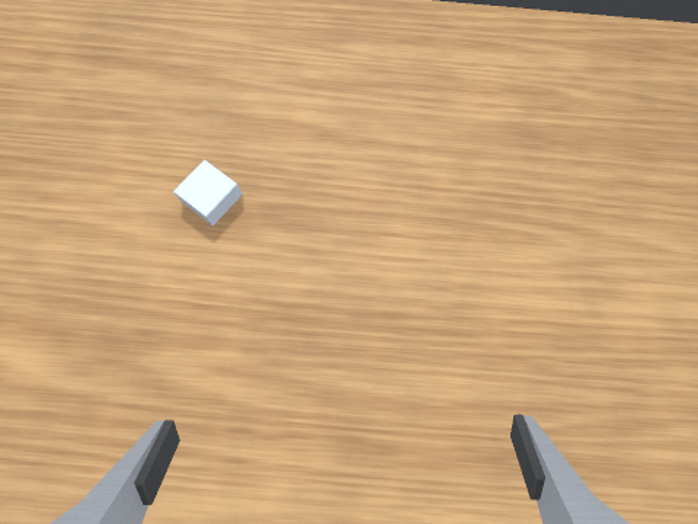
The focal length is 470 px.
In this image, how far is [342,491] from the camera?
12.24 inches

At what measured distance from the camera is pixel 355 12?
425mm

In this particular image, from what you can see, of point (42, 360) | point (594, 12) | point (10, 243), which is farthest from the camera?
point (594, 12)

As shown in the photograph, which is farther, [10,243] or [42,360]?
[10,243]

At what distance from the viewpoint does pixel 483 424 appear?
0.322m

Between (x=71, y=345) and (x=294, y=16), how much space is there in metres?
0.326

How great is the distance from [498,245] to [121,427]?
0.300 m

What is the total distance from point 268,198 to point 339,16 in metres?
0.187

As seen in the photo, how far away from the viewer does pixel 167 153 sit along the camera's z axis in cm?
38.4

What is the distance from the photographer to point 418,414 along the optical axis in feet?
1.064

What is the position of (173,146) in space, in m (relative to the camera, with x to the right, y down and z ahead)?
(-0.141, -0.094, 0.386)

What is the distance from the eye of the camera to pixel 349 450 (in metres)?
0.318

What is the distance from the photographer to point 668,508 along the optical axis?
304mm

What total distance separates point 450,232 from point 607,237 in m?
0.126

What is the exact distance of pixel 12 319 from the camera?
1.137 ft

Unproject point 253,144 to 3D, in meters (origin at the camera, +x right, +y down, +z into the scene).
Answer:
(-0.077, -0.096, 0.386)

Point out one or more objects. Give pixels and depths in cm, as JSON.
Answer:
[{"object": "block", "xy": [208, 192], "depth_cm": 35.3}]
